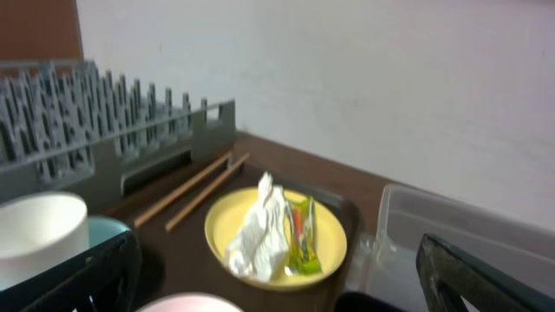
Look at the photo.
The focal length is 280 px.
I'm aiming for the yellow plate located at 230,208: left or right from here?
left

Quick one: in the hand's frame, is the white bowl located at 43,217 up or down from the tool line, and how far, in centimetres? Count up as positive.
-9.2

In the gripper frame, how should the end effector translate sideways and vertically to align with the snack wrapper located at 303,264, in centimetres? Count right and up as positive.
[3.4, -19.1]

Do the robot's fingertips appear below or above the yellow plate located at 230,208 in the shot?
below

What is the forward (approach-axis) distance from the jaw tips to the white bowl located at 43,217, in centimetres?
14.1

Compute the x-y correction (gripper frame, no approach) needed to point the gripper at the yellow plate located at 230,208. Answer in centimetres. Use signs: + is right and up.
[-6.8, -17.6]

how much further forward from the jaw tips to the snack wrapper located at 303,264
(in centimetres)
18.2

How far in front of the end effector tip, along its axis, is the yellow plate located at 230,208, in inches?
10.9

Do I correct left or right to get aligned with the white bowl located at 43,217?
left

